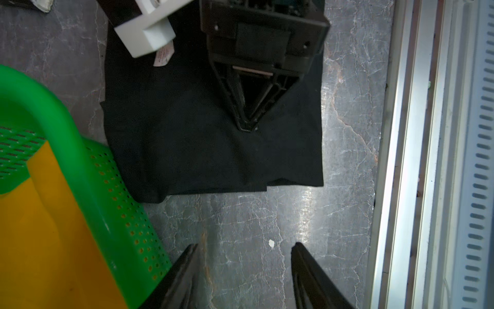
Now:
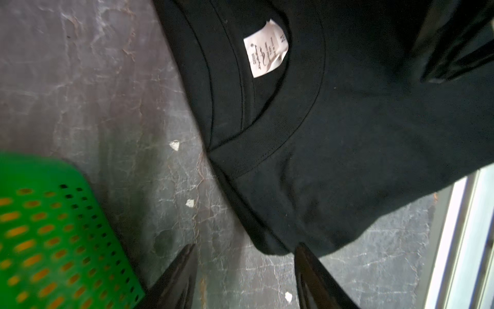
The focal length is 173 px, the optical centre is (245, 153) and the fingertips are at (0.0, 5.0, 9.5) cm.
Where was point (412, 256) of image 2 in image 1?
[364, 205]
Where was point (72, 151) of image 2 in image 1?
[103, 137]
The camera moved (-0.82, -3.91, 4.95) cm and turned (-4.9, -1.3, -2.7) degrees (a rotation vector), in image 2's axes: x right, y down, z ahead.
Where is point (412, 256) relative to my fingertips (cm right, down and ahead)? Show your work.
In image 1: (364, 205)
Lens distortion: small
Corrected for the turn = (364, 205) rotated by (4.9, 1.3, 2.7) degrees = (365, 195)
Parallax in y = 195 - 256 = -61 px
Pixels from centre = 195 - 153 = 42 px
Depth = (focal length · move down - pixels from centre · move ahead) / parallax = (173 · (-3.91) - 42 · 4.95) / (-61) = (-676.43 - 207.9) / (-61) = -884.33 / (-61) = 14.5 cm
Right of the camera ≈ 14.1 cm
Down from the camera ≈ 8.1 cm
Offset = (right, down, depth) - fingertips = (14.1, 8.1, 14.5) - (0.0, 5.0, 9.5) = (14.1, 3.1, 5.0) cm
Would closing now pinch that exact spot? no
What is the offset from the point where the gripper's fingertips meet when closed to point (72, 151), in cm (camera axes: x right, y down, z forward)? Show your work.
In image 1: (103, 137)
Lens distortion: small
Corrected for the turn = (103, 137) rotated by (4.9, 1.3, 2.7) degrees = (109, 116)
Parallax in x = 109 - 72 = 37 px
Pixels from centre = 109 - 245 = -136 px
Depth = (focal length · move right - pixels from centre · move ahead) / parallax = (173 · (-0.82) - (-136) · 4.95) / 37 = (-141.86 - (-673.2)) / 37 = 531.34 / 37 = 14.4 cm
Right of the camera = (x - centre x) · depth / focal length = (72 - 245) · 14.4 / 173 = -14.4 cm
Down from the camera = (y - centre y) · depth / focal length = (151 - 153) · 14.4 / 173 = -0.2 cm
Offset = (right, down, depth) - fingertips = (-14.4, -0.2, 14.4) - (0.0, 5.0, 9.5) = (-14.4, -5.2, 4.9) cm
Would closing now pinch that exact spot? no
